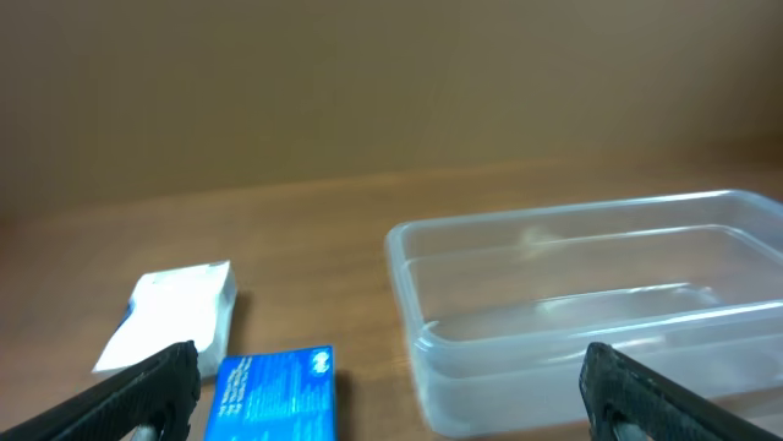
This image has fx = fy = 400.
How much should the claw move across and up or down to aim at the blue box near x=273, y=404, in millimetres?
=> left by 77; down by 146
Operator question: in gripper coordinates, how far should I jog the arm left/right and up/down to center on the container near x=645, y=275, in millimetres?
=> right by 239; down by 138
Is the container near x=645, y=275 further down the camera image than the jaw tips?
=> no
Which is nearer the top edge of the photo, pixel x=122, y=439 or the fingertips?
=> the fingertips
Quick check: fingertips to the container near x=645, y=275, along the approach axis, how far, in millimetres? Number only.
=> 244
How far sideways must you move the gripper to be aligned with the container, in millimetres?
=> right by 239
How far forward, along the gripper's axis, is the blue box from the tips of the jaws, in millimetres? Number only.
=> 106
